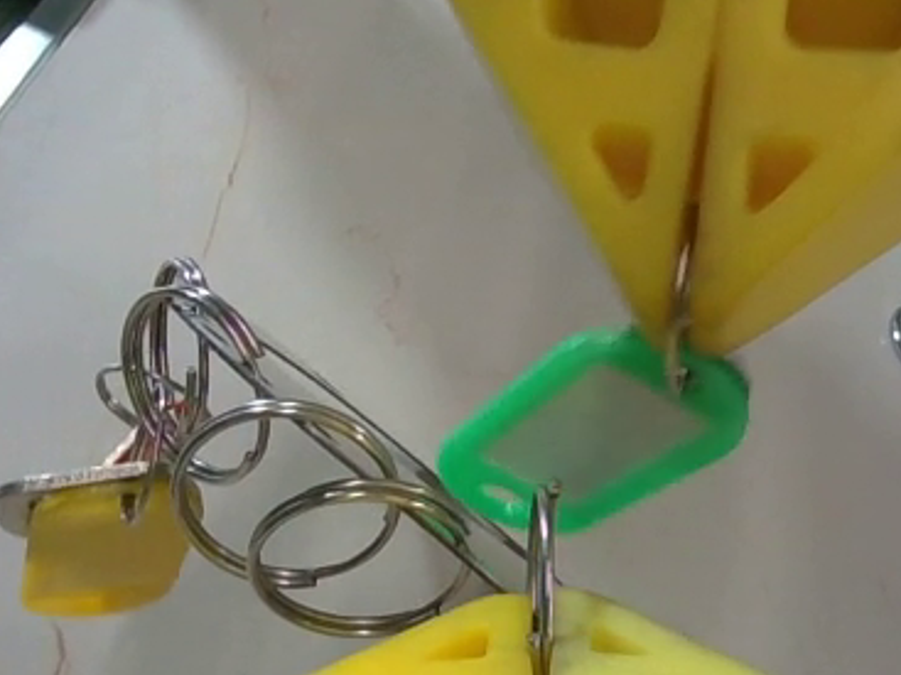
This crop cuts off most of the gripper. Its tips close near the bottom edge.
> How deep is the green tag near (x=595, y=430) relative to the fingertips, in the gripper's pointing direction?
Roughly 0.015 m ahead of the tips.
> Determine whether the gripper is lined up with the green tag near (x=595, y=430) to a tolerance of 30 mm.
yes
